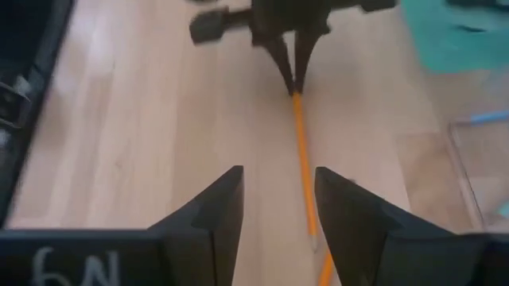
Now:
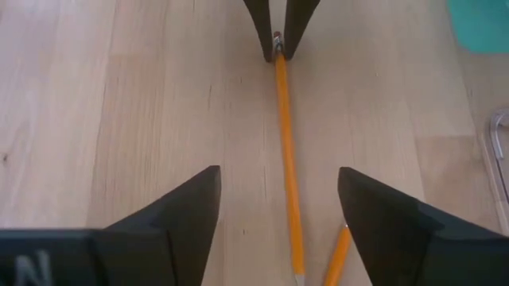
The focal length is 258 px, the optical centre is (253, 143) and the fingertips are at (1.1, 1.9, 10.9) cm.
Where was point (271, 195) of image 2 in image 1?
[292, 183]
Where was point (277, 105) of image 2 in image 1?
[294, 124]
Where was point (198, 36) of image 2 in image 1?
[237, 79]
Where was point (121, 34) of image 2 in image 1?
[185, 80]
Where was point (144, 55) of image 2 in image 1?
[201, 93]
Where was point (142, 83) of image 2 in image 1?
[201, 113]
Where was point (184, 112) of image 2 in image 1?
[229, 132]
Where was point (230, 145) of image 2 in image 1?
[261, 152]
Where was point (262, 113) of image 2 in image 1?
[284, 130]
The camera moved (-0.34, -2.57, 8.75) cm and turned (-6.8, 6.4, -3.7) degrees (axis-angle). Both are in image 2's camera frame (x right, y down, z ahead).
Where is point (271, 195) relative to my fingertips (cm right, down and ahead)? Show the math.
In image 1: (292, 183)
Lens distortion: small
Without the rotation = (292, 183) rotated by (6.8, -6.4, 3.7) degrees = (261, 153)
Parallax in y = 153 − 195 = -42 px
Pixels from centre = 153 − 143 = 10 px
Depth = (focal length × move down − pixels from centre × move ahead) ÷ parallax = (258 × (-2.57) − 10 × 8.75) ÷ (-42) = (-663.06 − 87.5) ÷ (-42) = -750.56 ÷ (-42) = 17.9 cm
Right of the camera = (x − centre x) × depth ÷ focal length = (271 − 253) × 17.9 ÷ 258 = 1.2 cm
Down from the camera = (y − centre y) × depth ÷ focal length = (195 − 143) × 17.9 ÷ 258 = 3.6 cm
Offset = (right, down, depth) − fingertips = (1.2, 3.6, 17.9) − (1.1, 1.9, 10.9) = (0.1, 1.7, 7.0) cm
Between the fingers? no
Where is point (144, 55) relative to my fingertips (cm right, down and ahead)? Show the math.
In image 1: (201, 93)
Lens distortion: small
Without the rotation = (201, 93) rotated by (6.8, -6.4, 3.7) degrees = (173, 54)
Parallax in x = 173 − 144 = 29 px
Pixels from centre = 173 − 253 = -80 px
Depth = (focal length × move right − pixels from centre × move ahead) ÷ parallax = (258 × (-0.34) − (-80) × 8.75) ÷ 29 = (-87.72 − (-700)) ÷ 29 = 612.28 ÷ 29 = 21.1 cm
Right of the camera = (x − centre x) × depth ÷ focal length = (144 − 253) × 21.1 ÷ 258 = -8.9 cm
Down from the camera = (y − centre y) × depth ÷ focal length = (55 − 143) × 21.1 ÷ 258 = -7.2 cm
Offset = (right, down, depth) − fingertips = (-8.9, -7.2, 21.1) − (1.1, 1.9, 10.9) = (-10.0, -9.1, 10.2) cm
Between the fingers? no
